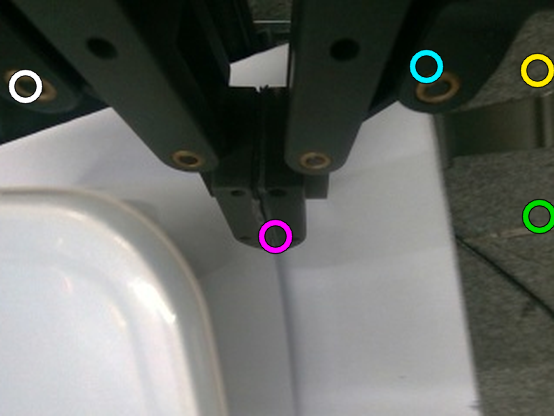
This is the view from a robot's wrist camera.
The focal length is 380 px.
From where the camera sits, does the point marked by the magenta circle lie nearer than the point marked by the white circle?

no

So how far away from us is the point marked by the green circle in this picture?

75.3 cm

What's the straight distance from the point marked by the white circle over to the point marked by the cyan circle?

6.4 cm

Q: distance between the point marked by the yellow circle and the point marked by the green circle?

29.6 cm

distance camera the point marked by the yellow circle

71.7 cm

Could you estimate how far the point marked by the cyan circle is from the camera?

5.4 cm

